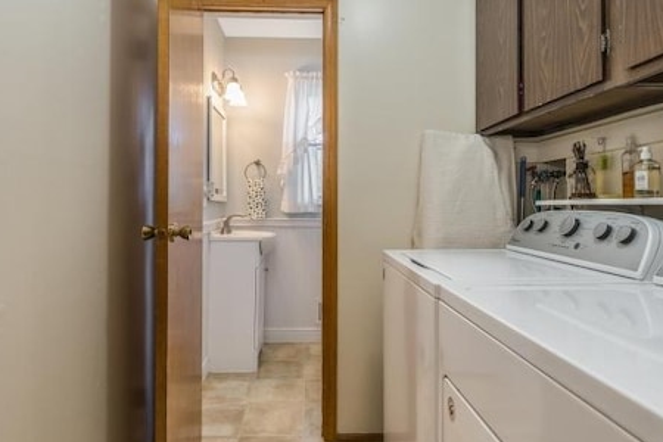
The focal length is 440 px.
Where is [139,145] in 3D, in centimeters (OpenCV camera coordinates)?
(-75, -30, 168)

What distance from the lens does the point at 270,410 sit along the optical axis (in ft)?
7.97

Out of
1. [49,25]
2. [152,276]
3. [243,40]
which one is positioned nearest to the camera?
[49,25]

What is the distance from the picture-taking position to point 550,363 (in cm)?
58

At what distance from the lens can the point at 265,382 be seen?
9.24 ft

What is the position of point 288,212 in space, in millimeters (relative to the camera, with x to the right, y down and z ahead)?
(-367, -72, 3691)

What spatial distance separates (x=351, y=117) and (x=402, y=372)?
1.17 metres

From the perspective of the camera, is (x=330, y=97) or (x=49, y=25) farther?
(x=330, y=97)

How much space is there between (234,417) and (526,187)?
6.13ft

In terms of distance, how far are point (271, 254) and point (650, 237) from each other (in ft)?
9.42

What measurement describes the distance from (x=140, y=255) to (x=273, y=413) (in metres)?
1.20

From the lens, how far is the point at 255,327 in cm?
299

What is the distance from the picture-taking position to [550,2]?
1.45 meters

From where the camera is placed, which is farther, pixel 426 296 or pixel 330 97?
pixel 330 97

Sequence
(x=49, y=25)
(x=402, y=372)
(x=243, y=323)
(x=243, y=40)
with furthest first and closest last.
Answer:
(x=243, y=40), (x=243, y=323), (x=402, y=372), (x=49, y=25)

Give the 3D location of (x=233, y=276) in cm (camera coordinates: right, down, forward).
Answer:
(-66, 37, 294)

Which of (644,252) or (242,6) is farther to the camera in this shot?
(242,6)

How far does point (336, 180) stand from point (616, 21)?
1227 mm

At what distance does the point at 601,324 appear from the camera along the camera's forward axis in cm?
69

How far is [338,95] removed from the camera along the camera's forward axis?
2.07m

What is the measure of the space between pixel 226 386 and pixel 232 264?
0.76m

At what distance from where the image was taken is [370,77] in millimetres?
2086

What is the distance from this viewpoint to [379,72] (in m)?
2.09
